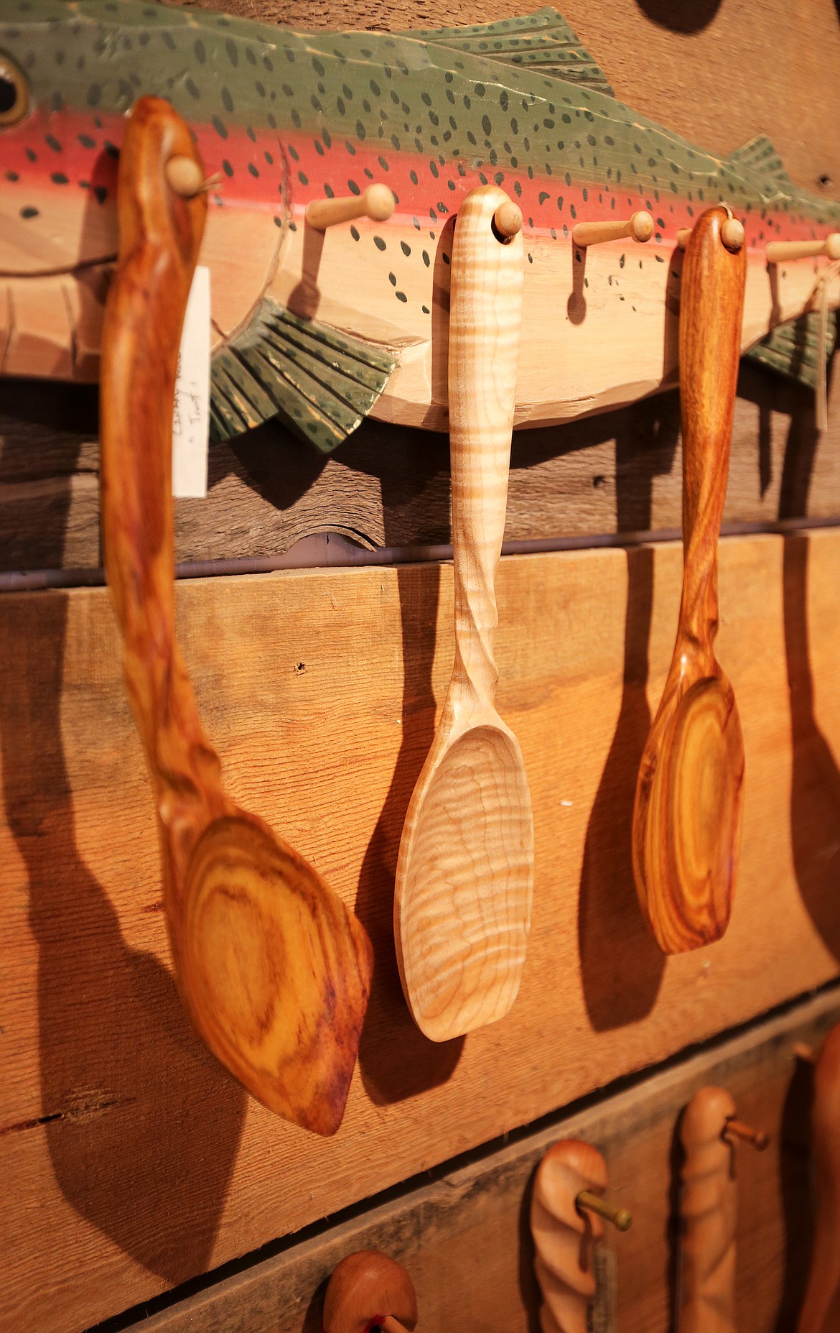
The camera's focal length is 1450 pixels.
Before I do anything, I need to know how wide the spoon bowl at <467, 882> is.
0.046 m.
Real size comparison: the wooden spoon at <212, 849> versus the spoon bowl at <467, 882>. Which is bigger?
The wooden spoon.
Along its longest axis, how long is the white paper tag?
0.072 m.
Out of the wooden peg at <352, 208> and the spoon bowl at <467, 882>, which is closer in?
The wooden peg.
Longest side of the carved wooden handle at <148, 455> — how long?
0.215 m.
